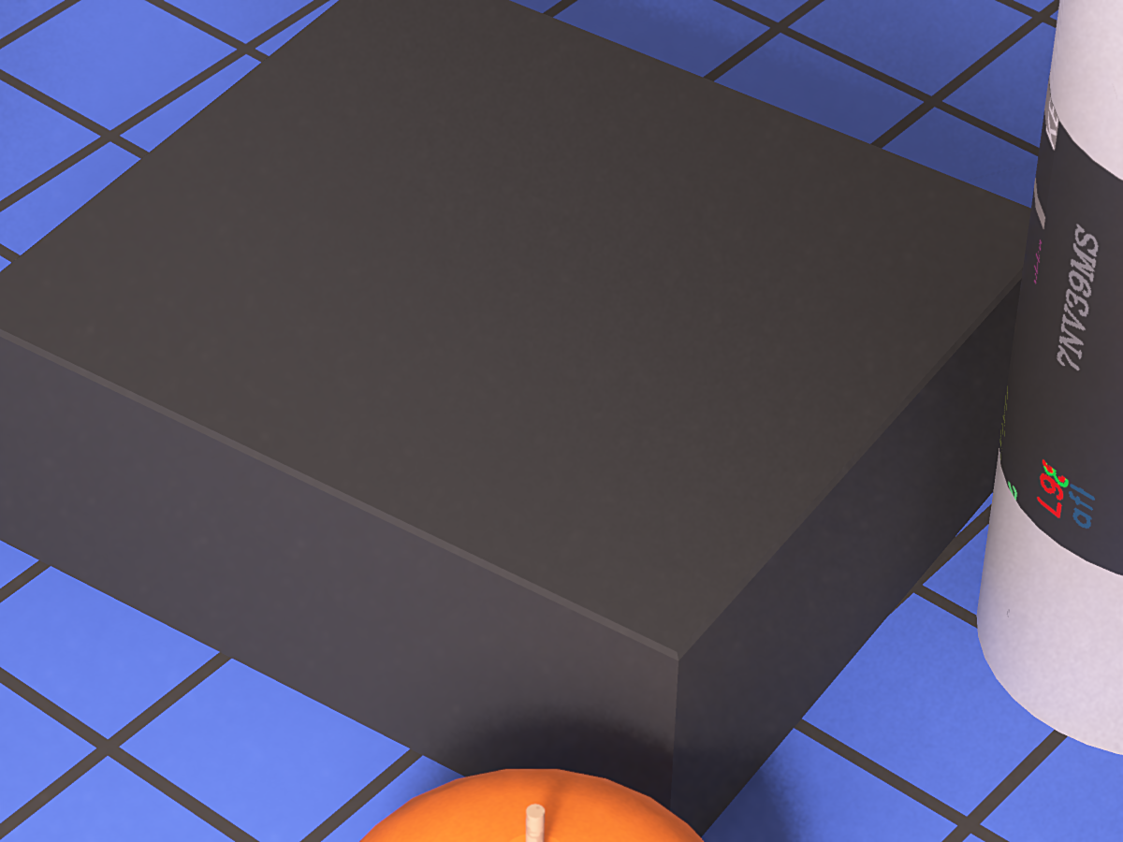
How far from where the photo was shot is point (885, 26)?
74.3cm

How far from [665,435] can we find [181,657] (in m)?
0.096

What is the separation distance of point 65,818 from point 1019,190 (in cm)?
24.2

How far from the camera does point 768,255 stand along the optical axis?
1.978 ft

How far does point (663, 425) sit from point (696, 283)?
0.037 metres

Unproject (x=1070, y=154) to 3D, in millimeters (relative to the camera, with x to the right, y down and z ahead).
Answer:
(76, -40, 526)

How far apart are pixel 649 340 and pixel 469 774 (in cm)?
7.8

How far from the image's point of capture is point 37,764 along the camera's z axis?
0.582 metres

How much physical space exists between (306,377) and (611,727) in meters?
0.079

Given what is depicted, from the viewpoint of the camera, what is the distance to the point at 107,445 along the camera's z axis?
0.585 metres

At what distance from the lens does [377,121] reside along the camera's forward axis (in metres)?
0.630

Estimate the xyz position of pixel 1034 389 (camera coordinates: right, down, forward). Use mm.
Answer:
(75, -5, 558)

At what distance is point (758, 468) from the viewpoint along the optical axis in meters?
0.563

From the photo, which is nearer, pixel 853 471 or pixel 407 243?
pixel 853 471

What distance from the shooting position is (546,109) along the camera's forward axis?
63.3 cm

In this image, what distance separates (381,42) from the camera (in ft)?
2.124

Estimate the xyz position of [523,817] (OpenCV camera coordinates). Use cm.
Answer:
(-0.5, 5.5, 49.2)

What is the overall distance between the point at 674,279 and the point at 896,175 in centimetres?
5.0

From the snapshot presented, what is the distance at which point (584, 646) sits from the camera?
54.3 cm
